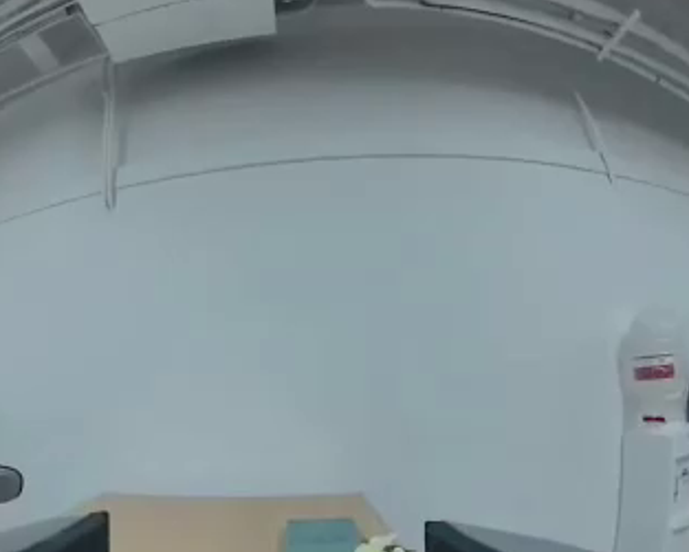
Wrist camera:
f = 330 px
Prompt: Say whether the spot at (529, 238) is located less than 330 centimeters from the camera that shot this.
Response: Yes

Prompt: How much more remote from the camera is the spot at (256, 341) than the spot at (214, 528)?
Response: by 51.4 centimeters

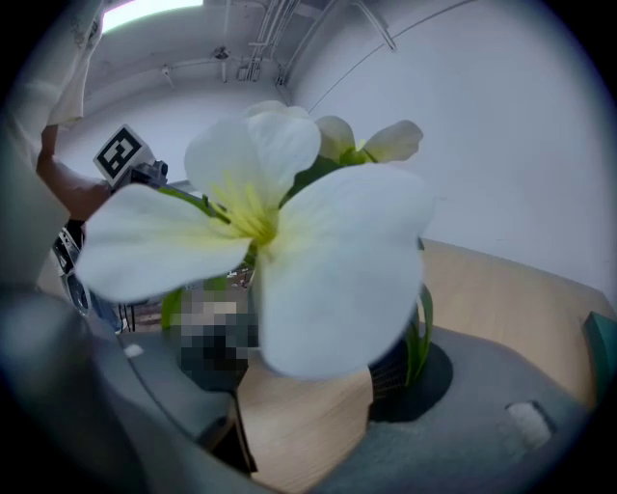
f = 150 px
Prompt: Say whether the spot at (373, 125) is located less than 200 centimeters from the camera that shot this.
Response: Yes

